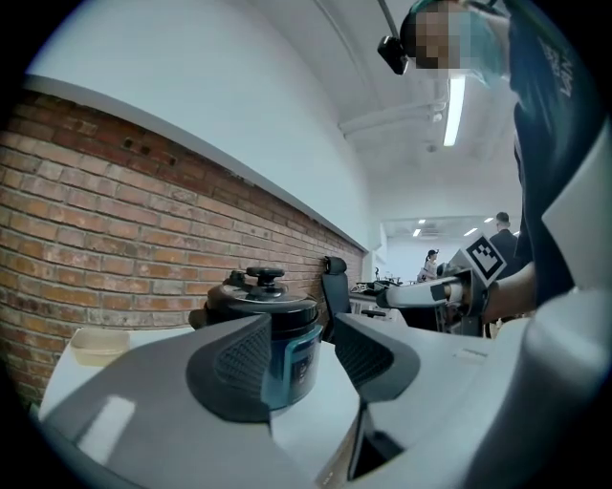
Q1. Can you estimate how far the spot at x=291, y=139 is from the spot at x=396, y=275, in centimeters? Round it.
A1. 553 cm

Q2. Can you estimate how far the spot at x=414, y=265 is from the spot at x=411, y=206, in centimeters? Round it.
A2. 305 cm

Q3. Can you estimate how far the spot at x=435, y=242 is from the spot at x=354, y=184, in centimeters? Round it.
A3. 443 cm

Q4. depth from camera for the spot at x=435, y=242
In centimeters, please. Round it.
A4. 401 cm

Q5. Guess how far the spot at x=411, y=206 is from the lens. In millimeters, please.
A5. 2409 mm

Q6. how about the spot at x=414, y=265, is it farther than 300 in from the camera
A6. no

